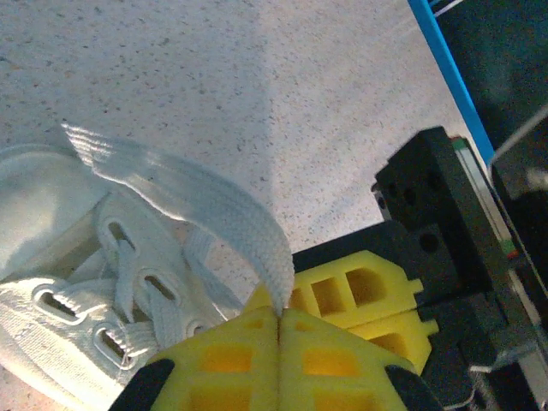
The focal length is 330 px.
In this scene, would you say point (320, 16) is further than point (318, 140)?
Yes

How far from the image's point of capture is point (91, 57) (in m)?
0.218

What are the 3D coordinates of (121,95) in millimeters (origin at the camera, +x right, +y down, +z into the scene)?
(-104, -75, 226)

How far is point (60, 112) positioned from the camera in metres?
0.203

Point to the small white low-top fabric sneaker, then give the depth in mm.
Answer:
(60,300), 142 mm

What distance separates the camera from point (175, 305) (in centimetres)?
15.4

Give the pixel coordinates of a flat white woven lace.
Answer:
(197, 205)

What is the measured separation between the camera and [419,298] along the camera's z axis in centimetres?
9.6

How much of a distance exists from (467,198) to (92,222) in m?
0.156

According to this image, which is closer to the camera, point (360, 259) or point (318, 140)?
point (360, 259)

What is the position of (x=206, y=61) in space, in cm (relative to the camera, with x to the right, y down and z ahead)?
(-5.4, -11.7, 26.9)

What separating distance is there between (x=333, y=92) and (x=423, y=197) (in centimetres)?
26.9

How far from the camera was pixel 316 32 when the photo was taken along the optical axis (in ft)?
1.160

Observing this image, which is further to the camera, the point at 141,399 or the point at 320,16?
the point at 320,16

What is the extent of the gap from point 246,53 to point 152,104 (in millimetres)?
104

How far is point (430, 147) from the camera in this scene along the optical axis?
10.2 cm

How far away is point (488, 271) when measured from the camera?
0.308 feet

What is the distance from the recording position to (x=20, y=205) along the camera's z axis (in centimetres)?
14.2

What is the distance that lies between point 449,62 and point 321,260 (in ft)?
1.935
